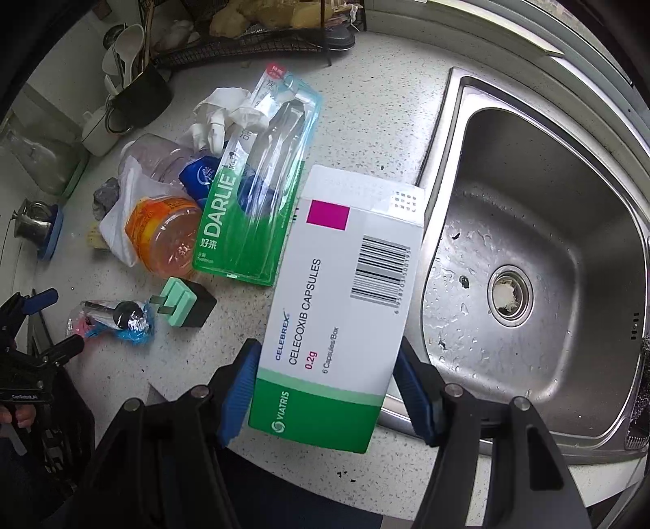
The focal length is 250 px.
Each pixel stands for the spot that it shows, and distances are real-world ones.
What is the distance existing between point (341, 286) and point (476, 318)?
13.05 inches

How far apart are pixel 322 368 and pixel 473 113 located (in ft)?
0.976

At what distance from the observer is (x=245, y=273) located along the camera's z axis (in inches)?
6.80

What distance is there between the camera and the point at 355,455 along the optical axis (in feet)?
0.495

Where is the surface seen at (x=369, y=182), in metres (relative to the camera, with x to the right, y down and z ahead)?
(0.020, -0.046, 0.114)

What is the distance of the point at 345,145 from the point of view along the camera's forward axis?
0.656ft

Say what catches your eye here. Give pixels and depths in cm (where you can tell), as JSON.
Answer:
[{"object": "white-and-green Celebrex capsule box", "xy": [341, 309], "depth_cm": 10.0}, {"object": "green Darlie toothbrush pack", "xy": [252, 191], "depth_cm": 17.4}, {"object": "speckled countertop", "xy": [386, 114], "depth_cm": 20.3}, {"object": "steel sink", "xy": [528, 204], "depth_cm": 32.0}, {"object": "small metal jug", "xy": [33, 222]}]

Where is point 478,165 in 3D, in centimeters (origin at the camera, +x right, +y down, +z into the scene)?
(23.9, -17.6, 31.1)

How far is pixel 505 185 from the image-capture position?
0.320 metres

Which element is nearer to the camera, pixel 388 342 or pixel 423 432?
pixel 423 432

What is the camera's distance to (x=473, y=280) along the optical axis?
0.347 m

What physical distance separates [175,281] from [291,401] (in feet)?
0.398

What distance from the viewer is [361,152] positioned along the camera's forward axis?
0.196 metres

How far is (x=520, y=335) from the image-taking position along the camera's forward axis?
318 millimetres

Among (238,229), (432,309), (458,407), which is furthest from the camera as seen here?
(432,309)

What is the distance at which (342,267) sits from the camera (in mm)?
103

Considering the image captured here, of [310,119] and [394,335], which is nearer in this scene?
[394,335]

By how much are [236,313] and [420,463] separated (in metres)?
0.188
